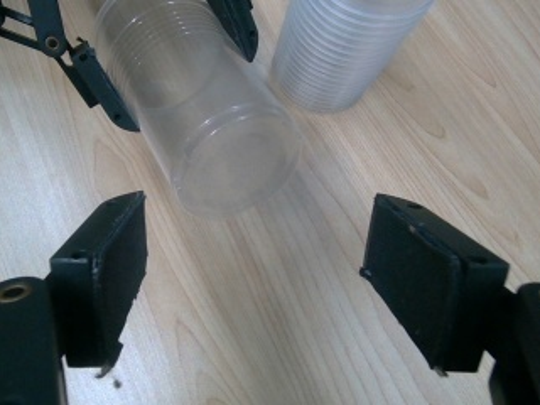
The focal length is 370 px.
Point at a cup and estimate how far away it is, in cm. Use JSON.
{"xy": [216, 125], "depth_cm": 12.3}
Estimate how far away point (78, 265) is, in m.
0.07
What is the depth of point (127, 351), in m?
0.21
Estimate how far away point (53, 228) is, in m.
0.23
